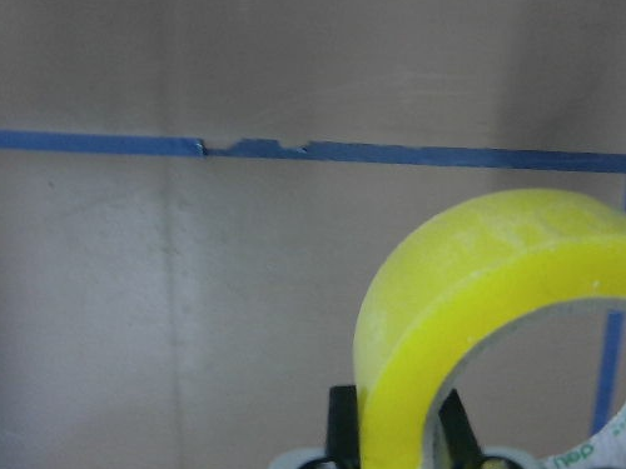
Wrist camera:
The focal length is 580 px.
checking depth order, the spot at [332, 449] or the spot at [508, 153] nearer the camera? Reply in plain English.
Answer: The spot at [332, 449] is closer to the camera.
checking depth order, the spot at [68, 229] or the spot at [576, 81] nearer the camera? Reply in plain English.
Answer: The spot at [576, 81] is closer to the camera.
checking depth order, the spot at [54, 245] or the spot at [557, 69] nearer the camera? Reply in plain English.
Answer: The spot at [557, 69] is closer to the camera.
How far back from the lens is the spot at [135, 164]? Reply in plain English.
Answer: I'd estimate 31.4 cm.
